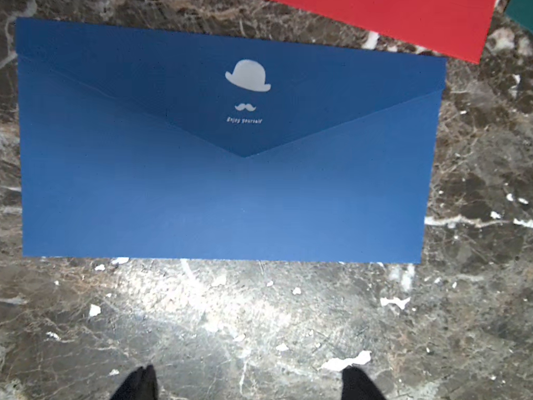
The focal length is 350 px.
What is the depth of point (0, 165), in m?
0.177
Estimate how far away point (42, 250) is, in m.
0.183
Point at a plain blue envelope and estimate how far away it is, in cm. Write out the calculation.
Pixel: (202, 145)
Edges: (21, 137), (433, 147)
Apparent size = √((433 − 21)² + (147 − 137)²) = 412 px
Physical size ≈ 21.9 cm
Distance from the camera = focal length × physical size ÷ apparent size = 350 × 21.9 ÷ 412 = 18.6 cm
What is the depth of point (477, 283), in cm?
21.8
